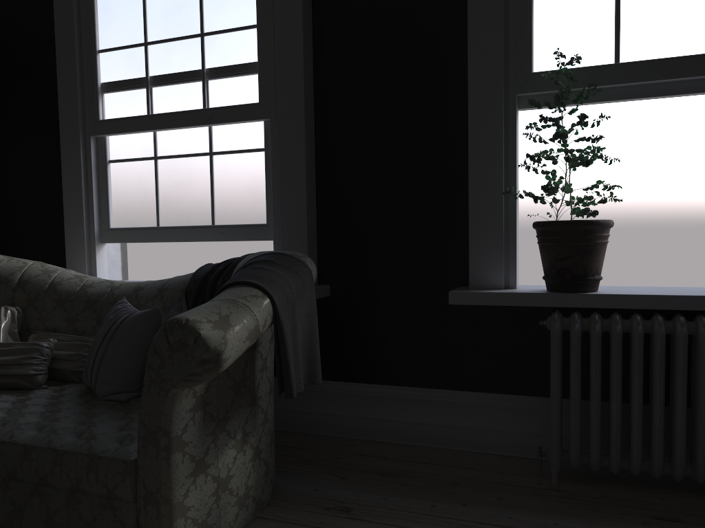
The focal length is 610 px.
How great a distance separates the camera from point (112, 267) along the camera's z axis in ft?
14.7

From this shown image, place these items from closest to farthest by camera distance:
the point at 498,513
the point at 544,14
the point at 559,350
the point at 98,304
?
the point at 498,513
the point at 559,350
the point at 544,14
the point at 98,304

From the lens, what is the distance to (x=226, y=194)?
383 centimetres

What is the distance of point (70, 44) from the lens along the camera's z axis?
4062 mm

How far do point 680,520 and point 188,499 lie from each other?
6.50ft

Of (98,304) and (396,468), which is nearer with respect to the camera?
(396,468)

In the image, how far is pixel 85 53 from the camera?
4059 millimetres

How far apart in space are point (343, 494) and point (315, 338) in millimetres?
791

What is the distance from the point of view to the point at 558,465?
288 cm

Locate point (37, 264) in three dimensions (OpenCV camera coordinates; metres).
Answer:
(-1.94, -0.07, 3.77)

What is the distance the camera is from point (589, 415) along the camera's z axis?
2834mm

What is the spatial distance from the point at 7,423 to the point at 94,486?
25.6 inches

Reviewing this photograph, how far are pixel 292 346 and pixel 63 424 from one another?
102cm

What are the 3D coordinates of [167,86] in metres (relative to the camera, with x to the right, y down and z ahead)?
(-1.17, -1.21, 3.87)

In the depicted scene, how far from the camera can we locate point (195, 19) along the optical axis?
376 centimetres

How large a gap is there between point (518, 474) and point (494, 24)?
7.42ft

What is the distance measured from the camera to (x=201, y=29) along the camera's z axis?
3744mm

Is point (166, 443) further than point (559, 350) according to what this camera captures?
No

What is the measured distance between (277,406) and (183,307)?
997 mm

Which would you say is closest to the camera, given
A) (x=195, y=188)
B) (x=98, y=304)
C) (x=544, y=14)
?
(x=544, y=14)

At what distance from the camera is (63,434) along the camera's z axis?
2.40 meters

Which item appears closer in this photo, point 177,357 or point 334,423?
point 177,357

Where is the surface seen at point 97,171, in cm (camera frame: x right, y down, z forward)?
(-173, -71, 415)
